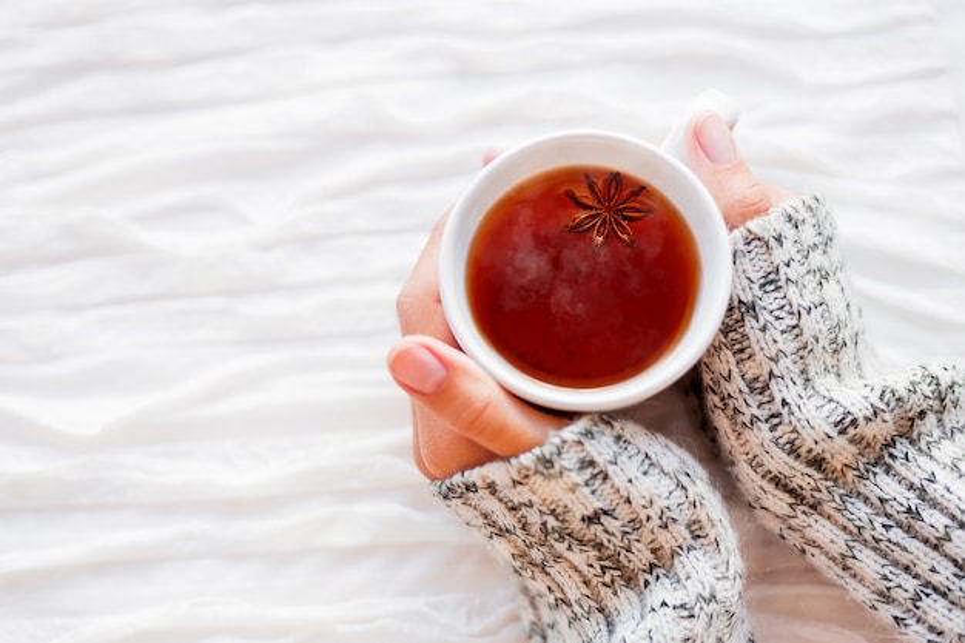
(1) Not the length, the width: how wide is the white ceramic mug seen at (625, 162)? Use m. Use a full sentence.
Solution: Measured across, the white ceramic mug seen at (625, 162) comes to 0.088 meters.
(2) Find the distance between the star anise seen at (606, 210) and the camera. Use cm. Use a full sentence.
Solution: Seen from the camera, the star anise seen at (606, 210) lies at a depth of 44.9 centimeters.
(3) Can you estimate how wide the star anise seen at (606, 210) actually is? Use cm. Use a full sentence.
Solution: Width-wise, the star anise seen at (606, 210) comes in at 3.0 centimeters.
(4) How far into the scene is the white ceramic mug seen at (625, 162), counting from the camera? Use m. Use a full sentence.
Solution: The range from the camera to the white ceramic mug seen at (625, 162) is 0.442 meters.
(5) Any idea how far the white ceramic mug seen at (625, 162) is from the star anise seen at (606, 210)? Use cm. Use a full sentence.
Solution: The real-world distance between the white ceramic mug seen at (625, 162) and the star anise seen at (606, 210) is approximately 1.7 centimeters.
